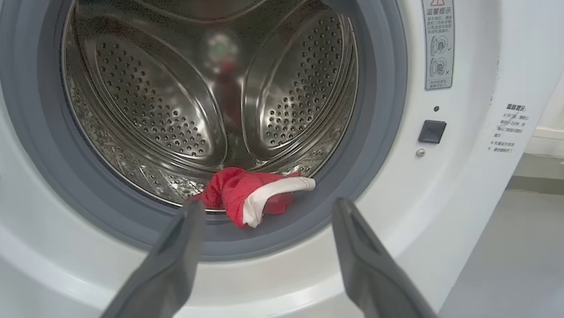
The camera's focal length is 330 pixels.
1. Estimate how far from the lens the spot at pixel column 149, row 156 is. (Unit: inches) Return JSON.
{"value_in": 24.9}
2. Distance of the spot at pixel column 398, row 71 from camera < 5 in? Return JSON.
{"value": false}
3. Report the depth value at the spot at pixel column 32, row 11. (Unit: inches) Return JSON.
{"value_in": 8.9}
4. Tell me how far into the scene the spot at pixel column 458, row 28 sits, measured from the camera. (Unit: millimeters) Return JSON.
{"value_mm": 279}
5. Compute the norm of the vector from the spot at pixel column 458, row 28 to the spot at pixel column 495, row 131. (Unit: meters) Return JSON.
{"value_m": 0.100}
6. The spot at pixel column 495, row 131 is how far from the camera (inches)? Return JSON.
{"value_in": 12.1}
